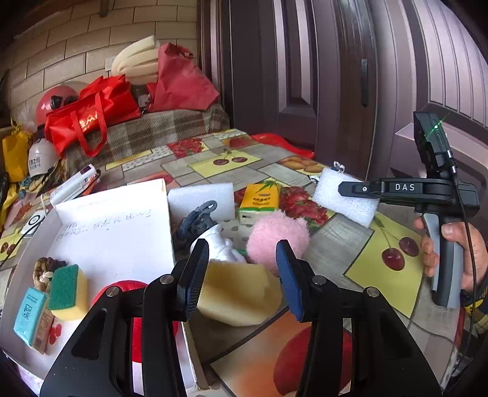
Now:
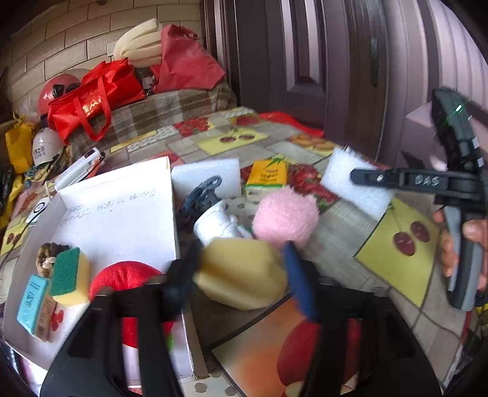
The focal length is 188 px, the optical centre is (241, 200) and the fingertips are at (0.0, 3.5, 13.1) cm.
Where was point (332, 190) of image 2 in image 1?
[323, 205]
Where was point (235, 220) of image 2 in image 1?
[229, 244]
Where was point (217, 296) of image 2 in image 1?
[214, 315]
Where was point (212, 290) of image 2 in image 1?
[210, 309]
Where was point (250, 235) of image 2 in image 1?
[243, 258]
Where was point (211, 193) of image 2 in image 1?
[206, 217]
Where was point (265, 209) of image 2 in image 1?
[258, 232]
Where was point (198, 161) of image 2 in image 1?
[193, 184]
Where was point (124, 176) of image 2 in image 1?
[120, 195]
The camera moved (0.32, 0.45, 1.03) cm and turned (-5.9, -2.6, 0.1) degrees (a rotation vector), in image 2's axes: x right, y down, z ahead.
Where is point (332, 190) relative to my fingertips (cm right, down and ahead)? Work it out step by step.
Same point in image 1: (323, 205)
Lens distortion: small
Without the rotation = (323, 205) rotated by (5.9, 2.6, -0.1) degrees = (334, 185)
Disparity in y = 185 - 190 = -5 px, too small to triangulate
Depth by eye ≈ 21.3 cm
Right of the camera ≈ 11.3 cm
Down from the camera ≈ -1.2 cm
Offset = (right, down, depth) - fingertips = (11.3, -1.2, 21.3) - (0.0, 3.5, 13.1) = (11.3, -4.7, 8.2) cm
Would the fingertips close on that exact spot? no
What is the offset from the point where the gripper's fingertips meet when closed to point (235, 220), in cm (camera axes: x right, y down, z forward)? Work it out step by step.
Same point in image 1: (229, 244)
Lens distortion: small
Without the rotation = (229, 244) rotated by (5.9, 2.6, -0.1) degrees = (238, 224)
Disparity in y = 224 - 220 = 4 px, too small to triangulate
Depth by eye ≈ 17.3 cm
Right of the camera = (x - centre x) × depth / focal length = (235 - 241) × 17.3 / 188 = -0.6 cm
Down from the camera = (y - centre y) × depth / focal length = (220 - 200) × 17.3 / 188 = 1.8 cm
Offset = (right, down, depth) - fingertips = (-0.6, 1.8, 17.3) - (0.0, 3.5, 13.1) = (-0.6, -1.7, 4.2) cm
Would the fingertips close on that exact spot? no
